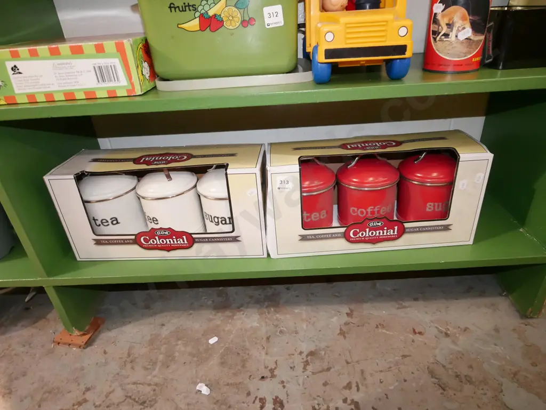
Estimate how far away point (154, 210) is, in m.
0.594
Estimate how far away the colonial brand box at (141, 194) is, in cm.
65.6
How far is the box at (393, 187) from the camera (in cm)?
64.2
